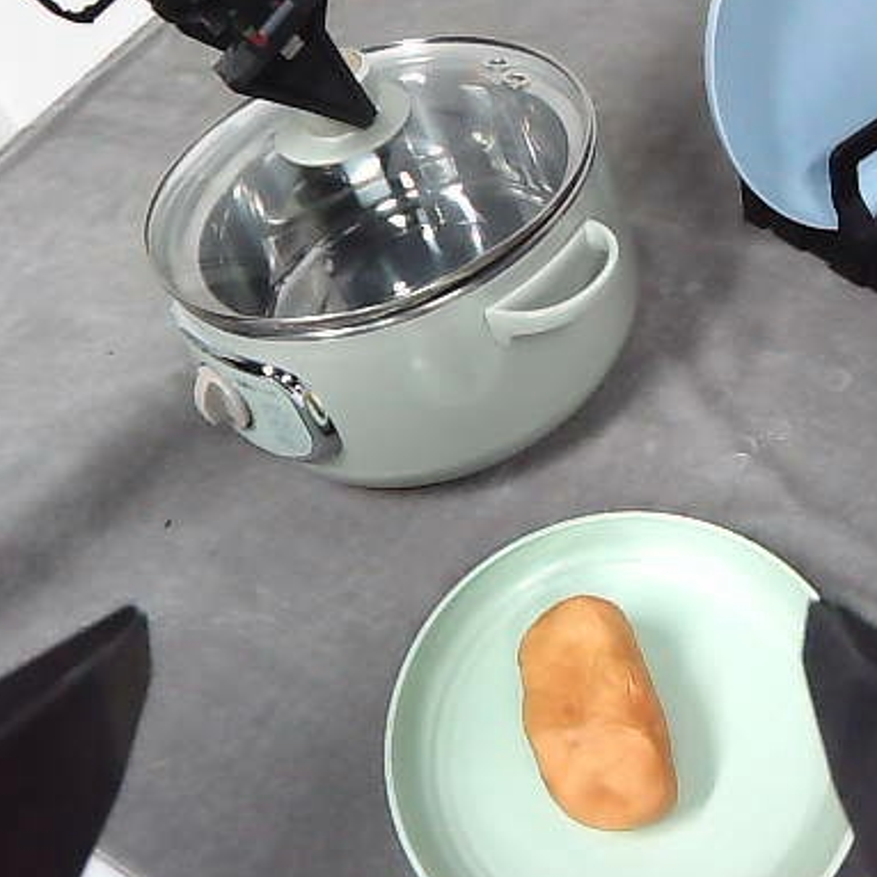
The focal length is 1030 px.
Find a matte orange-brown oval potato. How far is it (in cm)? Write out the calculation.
Position in the image: (591, 710)
Opposite edges: (552, 607), (633, 828)
Size in pixels = √((633 - 552)² + (828 - 607)²) = 235 px
Actual size ≈ 9.0 cm
Depth = focal length × actual size / size in pixels = 1030 × 9.0 / 235 = 39.4 cm
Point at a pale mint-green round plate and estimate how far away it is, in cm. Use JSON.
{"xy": [749, 848], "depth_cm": 40.0}
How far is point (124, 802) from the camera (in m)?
0.49
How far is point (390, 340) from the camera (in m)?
0.47
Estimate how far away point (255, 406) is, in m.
0.52
